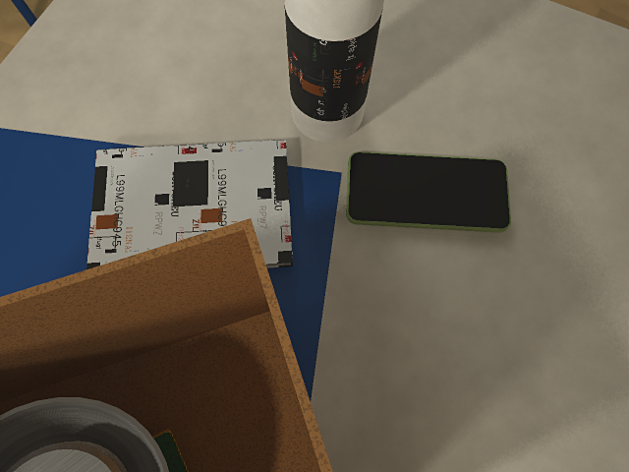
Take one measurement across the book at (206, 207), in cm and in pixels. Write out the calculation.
Actual size ≈ 18.6 cm
Opposite edges: (91, 213), (289, 203)
Size in pixels = √((289 - 91)² + (213 - 203)²) = 198 px
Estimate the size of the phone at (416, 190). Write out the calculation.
Actual size ≈ 15.7 cm
Opposite edges: (347, 187), (508, 196)
Size in pixels = √((508 - 347)² + (196 - 187)²) = 161 px
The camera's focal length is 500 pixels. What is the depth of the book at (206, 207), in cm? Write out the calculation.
Distance = focal length · actual size / size in pixels = 500 · 18.6 / 198 = 47.0 cm
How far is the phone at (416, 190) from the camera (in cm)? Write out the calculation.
Distance = focal length · actual size / size in pixels = 500 · 15.7 / 161 = 48.8 cm
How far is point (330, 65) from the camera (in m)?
0.394
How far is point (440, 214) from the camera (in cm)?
47.6
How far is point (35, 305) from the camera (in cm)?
24.5
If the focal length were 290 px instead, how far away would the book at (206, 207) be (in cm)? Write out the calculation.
Distance = focal length · actual size / size in pixels = 290 · 18.6 / 198 = 27.2 cm
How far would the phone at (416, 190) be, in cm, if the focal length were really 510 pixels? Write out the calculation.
Distance = focal length · actual size / size in pixels = 510 · 15.7 / 161 = 49.7 cm
